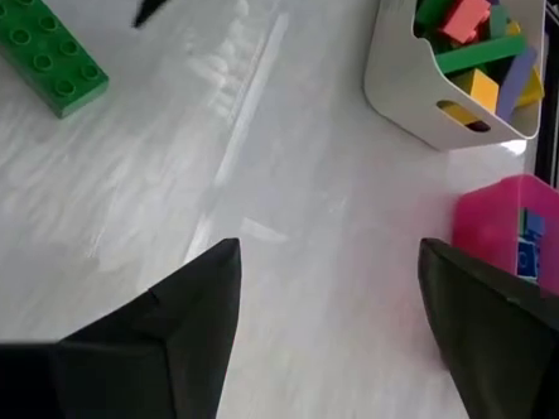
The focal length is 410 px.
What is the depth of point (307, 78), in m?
0.33
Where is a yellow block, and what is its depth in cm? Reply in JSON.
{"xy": [533, 95], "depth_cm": 34.7}
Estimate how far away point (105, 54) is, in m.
0.25
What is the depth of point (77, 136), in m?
0.24
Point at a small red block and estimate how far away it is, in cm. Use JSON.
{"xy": [468, 15], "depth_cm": 30.2}
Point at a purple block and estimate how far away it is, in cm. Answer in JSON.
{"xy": [519, 72], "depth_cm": 33.4}
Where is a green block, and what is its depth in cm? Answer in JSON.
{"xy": [17, 22], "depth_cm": 21.2}
